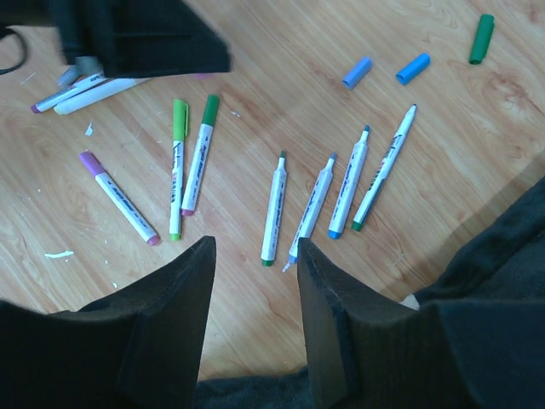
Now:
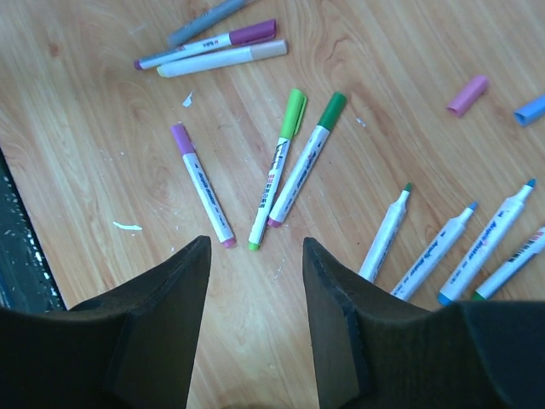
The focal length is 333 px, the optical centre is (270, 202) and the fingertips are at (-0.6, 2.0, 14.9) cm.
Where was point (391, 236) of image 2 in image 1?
[279, 196]
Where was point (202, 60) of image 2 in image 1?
[93, 93]
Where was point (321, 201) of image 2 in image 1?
[221, 184]
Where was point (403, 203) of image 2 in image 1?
[282, 167]
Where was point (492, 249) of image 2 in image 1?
[354, 184]
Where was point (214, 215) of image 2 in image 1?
[134, 220]
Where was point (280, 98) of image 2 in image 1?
[167, 110]
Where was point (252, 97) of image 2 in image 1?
[144, 114]
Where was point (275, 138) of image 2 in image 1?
[171, 143]
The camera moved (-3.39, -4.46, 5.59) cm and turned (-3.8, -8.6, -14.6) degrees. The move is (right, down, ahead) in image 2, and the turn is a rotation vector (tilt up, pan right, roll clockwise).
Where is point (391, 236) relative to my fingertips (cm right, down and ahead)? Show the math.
In image 1: (279, 196)
Lens distortion: small
Corrected for the turn = (279, 196) rotated by (3.8, 8.6, 14.6) degrees = (333, 183)
Shift in x = 333 - 391 = -58 px
Pixels from centre = 333 - 270 = 63 px
Depth = (focal length * move right - pixels from centre * move ahead) / shift = (333 * (-3.39) - 63 * 5.59) / (-58) = (-1128.87 - 352.17) / (-58) = -1481.04 / (-58) = 25.5 cm
Right of the camera = (x - centre x) * depth / focal length = (391 - 270) * 25.5 / 333 = 9.3 cm
Down from the camera = (y - centre y) * depth / focal length = (236 - 202) * 25.5 / 333 = 2.6 cm
Offset = (right, down, depth) - fingertips = (9.3, 2.6, 25.5) - (-0.6, 2.0, 14.9) = (9.9, 0.6, 10.6) cm
If I closed now, would that point be between the fingertips? no
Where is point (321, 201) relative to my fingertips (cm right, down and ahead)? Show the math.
In image 1: (221, 184)
Lens distortion: small
Corrected for the turn = (221, 184) rotated by (3.8, 8.6, 14.6) degrees = (280, 157)
Shift in y = 157 - 201 = -44 px
Pixels from centre = 157 - 202 = -45 px
Depth = (focal length * move down - pixels from centre * move ahead) / shift = (333 * (-4.46) - (-45) * 5.59) / (-44) = (-1485.18 - (-251.55)) / (-44) = -1233.63 / (-44) = 28.0 cm
Right of the camera = (x - centre x) * depth / focal length = (321 - 270) * 28.0 / 333 = 4.3 cm
Down from the camera = (y - centre y) * depth / focal length = (201 - 202) * 28.0 / 333 = -0.1 cm
Offset = (right, down, depth) - fingertips = (4.3, -0.1, 28.0) - (-0.6, 2.0, 14.9) = (4.9, -2.1, 13.1) cm
If I closed now, would that point be between the fingertips? no
